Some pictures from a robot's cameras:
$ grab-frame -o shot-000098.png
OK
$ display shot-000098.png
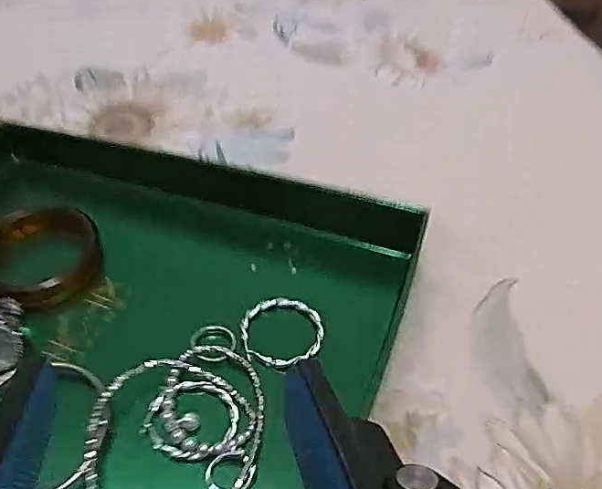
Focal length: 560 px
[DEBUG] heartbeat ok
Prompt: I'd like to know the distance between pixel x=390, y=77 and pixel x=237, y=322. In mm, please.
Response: 296

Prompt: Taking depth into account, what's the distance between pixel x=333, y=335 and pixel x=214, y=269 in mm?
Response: 76

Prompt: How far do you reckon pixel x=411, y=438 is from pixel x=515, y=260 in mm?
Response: 130

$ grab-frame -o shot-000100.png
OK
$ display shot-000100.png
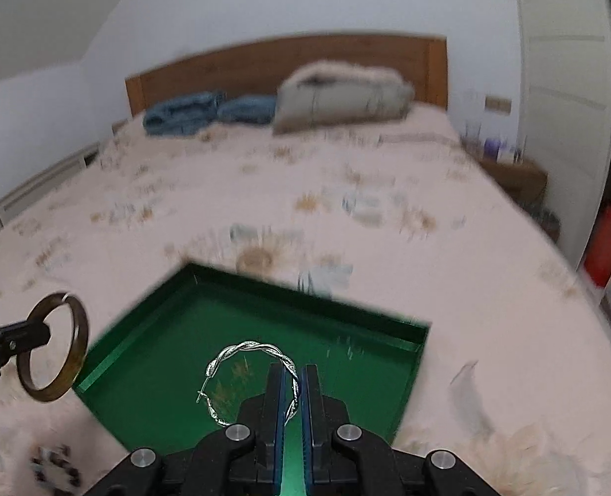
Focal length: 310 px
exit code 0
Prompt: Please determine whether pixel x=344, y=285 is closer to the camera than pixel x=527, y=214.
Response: Yes

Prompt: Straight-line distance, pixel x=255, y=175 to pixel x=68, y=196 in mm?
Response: 865

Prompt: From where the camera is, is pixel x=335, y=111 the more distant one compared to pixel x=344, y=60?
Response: No

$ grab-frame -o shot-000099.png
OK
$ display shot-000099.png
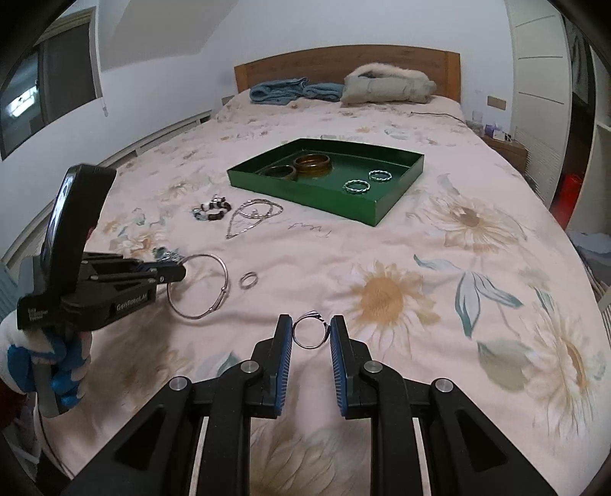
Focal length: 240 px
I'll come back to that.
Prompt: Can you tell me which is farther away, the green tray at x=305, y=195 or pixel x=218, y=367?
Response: green tray at x=305, y=195

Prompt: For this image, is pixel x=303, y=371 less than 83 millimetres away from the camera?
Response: No

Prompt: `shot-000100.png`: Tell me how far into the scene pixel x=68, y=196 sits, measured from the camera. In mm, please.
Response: 960

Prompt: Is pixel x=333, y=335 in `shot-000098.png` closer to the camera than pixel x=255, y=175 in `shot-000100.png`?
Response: Yes

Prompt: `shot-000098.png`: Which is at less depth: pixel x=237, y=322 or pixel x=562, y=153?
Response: pixel x=237, y=322

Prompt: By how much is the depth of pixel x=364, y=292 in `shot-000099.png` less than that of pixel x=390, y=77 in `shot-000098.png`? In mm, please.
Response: 282

